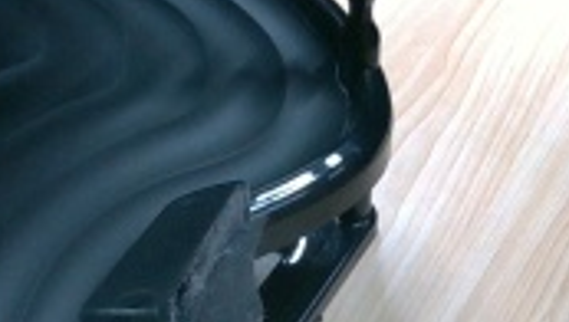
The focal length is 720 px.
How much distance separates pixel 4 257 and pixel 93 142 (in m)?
0.048

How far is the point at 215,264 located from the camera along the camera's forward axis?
0.091m

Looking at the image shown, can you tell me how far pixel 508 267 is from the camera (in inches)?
13.49

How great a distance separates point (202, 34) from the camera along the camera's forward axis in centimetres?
28.0

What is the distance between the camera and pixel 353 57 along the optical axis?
11.12 inches

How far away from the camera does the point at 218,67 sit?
27.8cm

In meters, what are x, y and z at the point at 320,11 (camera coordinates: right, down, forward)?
(0.015, -0.059, 0.292)

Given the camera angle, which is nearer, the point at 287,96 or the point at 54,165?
the point at 54,165

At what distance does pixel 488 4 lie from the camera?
49.3 centimetres

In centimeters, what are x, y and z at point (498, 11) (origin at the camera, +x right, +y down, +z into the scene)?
(14.7, -10.2, 48.7)

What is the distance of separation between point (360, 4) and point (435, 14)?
239mm

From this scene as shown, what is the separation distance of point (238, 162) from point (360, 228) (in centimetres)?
11.4

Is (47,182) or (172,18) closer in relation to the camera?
(47,182)

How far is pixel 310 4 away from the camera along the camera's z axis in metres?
0.293

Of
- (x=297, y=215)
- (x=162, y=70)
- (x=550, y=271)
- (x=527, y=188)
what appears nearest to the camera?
(x=297, y=215)

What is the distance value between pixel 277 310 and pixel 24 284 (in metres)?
0.129

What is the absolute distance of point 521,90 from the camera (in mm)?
431

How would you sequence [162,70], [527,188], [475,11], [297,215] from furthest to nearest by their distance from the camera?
[475,11] → [527,188] → [162,70] → [297,215]

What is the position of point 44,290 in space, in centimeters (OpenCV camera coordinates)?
(-7.1, 4.0, 22.4)

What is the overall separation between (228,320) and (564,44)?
42.4 centimetres

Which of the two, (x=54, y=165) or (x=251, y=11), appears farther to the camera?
(x=251, y=11)

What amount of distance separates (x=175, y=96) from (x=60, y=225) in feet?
0.204

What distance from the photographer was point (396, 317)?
1.078 ft
